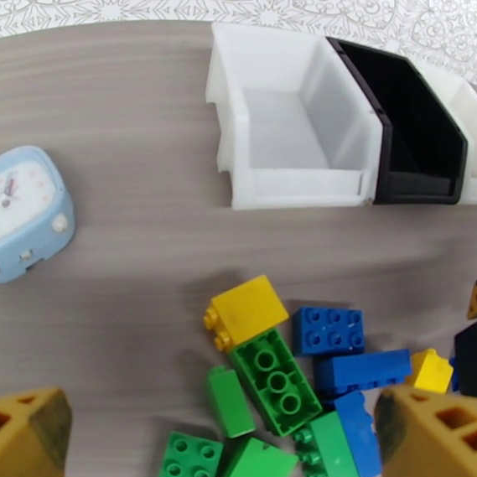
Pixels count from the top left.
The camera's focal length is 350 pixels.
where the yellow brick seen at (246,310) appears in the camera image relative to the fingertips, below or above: above
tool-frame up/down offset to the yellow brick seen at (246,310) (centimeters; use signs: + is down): +4.7
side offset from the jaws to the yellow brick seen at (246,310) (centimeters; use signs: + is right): +1.6
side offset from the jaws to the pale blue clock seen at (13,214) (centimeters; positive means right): -14.1
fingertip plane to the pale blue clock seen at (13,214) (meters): 0.139
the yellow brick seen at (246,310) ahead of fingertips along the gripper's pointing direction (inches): 4.3
